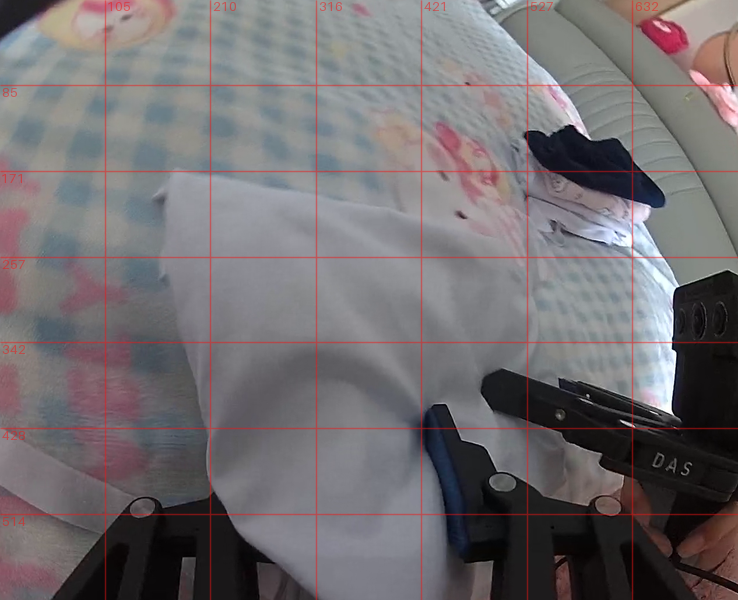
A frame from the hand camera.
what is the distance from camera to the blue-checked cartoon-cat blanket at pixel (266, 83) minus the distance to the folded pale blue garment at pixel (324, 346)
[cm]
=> 9.2
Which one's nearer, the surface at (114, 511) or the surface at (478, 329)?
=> surface at (114, 511)
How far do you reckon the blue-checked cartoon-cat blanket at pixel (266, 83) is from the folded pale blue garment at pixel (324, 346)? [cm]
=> 17.9
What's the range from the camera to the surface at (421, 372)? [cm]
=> 12.1
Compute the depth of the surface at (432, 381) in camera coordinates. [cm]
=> 12.4
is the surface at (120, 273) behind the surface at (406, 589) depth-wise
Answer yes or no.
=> Yes
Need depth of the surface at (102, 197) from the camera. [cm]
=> 10.3
